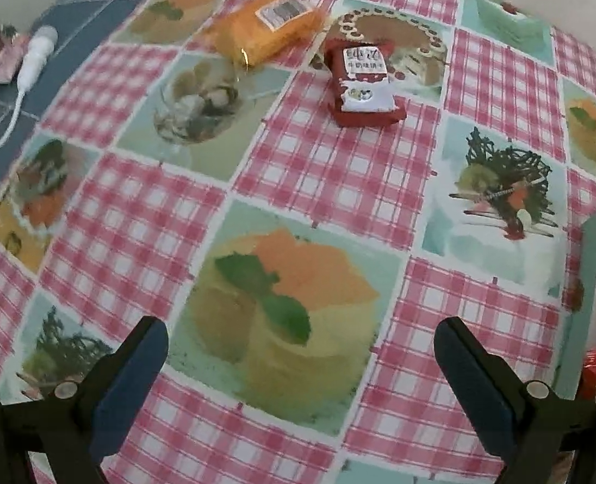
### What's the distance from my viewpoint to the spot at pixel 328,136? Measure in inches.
It's 8.8 in away.

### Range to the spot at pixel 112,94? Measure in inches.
Roughly 10.1 in.

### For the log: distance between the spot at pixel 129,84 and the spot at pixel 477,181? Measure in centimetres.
Close to 30.5 cm.

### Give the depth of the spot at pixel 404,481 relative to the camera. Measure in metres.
Close to 0.149 m.

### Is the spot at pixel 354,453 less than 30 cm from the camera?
Yes.

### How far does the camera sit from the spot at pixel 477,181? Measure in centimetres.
Depth: 20.7 cm.

